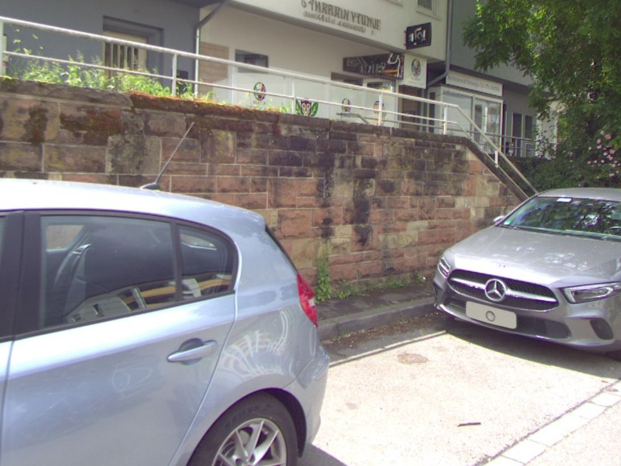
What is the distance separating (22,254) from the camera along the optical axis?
9.76ft

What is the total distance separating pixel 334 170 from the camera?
6.44 m

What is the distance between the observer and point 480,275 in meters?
5.79

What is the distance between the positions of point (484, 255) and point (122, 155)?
3.39 metres

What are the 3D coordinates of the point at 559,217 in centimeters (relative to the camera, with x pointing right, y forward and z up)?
(303, 768, 20)

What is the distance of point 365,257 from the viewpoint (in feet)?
22.9

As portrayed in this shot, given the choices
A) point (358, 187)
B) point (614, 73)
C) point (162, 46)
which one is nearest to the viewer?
point (162, 46)

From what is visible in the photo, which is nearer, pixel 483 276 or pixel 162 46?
pixel 162 46

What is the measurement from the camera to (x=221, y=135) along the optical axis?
523 centimetres

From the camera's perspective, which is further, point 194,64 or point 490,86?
point 490,86

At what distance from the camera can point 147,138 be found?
15.3 ft

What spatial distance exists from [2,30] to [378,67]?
1192 centimetres

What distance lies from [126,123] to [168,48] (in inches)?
34.7

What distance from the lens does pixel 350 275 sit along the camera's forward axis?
684 centimetres

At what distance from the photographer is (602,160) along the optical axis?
12.7 meters

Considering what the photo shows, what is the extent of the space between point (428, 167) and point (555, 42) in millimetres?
7638

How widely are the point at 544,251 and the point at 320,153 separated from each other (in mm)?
2296

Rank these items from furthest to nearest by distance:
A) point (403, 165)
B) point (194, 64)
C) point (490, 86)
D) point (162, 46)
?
point (490, 86) > point (194, 64) > point (403, 165) > point (162, 46)

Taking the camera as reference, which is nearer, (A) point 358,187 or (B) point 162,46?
(B) point 162,46

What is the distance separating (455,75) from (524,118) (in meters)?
6.28

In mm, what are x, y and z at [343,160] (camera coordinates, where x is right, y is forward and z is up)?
(350, 6566, 783)

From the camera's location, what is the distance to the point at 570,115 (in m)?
13.6

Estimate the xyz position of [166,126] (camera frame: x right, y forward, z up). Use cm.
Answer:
(-122, 477, 86)
